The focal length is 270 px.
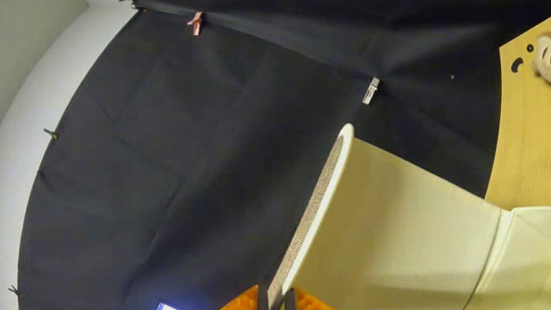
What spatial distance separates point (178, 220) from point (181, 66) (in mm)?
677

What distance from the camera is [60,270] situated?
0.779m

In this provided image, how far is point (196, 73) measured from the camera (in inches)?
38.67

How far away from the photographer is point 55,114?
1064mm

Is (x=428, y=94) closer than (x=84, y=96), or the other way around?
(x=428, y=94)

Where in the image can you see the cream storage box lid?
(405,242)

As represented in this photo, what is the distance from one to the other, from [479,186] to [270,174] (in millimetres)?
739

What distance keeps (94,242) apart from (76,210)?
17.4 cm

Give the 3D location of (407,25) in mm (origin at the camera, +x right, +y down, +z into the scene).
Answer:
(401, -473, 689)

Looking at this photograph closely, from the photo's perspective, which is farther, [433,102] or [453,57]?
[433,102]

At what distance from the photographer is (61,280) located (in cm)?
76.4

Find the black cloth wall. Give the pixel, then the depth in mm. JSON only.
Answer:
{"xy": [172, 142], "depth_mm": 909}

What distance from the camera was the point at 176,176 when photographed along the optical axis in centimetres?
86.9

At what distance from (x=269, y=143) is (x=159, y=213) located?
1.483ft

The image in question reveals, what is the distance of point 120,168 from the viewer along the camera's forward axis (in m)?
0.893

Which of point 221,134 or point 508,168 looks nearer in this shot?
point 508,168

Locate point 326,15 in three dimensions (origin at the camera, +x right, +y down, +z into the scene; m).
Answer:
(0.166, -0.544, 0.801)

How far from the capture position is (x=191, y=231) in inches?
32.10

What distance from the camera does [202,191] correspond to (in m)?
0.839
